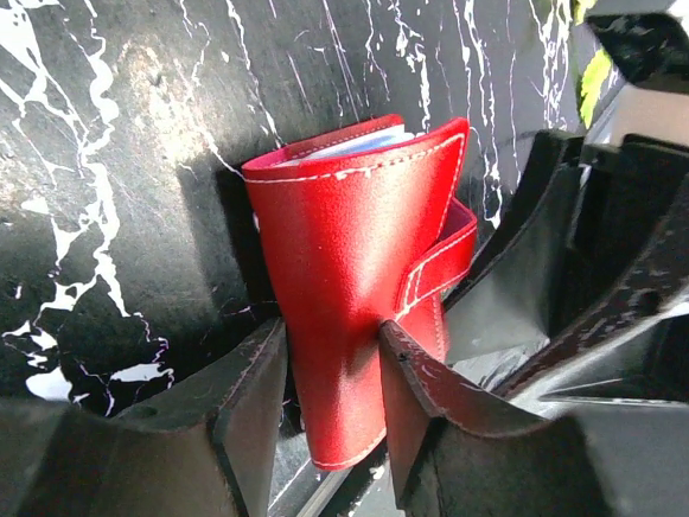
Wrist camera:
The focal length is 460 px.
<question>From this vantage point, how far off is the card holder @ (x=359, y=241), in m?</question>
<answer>0.127m</answer>
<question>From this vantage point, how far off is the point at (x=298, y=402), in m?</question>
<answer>0.166m</answer>
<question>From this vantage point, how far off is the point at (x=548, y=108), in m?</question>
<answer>0.315m</answer>
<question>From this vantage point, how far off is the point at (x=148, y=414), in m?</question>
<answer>0.071m</answer>
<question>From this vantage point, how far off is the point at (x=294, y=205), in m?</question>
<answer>0.120m</answer>
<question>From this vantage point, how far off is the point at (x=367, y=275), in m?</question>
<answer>0.133m</answer>
